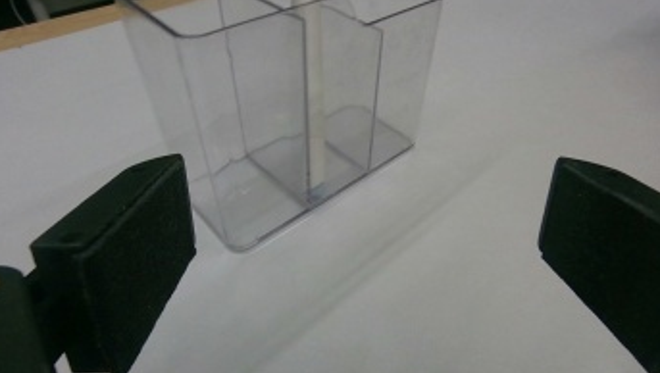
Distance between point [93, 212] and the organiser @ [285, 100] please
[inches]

Roughly 3.9 in.

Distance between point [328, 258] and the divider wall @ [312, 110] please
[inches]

Roughly 2.6 in.

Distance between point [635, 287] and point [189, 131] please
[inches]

Roughly 5.5 in.

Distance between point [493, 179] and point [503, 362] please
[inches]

Roughly 4.2 in.

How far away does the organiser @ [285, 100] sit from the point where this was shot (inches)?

It's roughly 6.3 in from the lens.

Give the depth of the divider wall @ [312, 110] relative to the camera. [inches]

Roughly 6.8 in from the viewpoint.

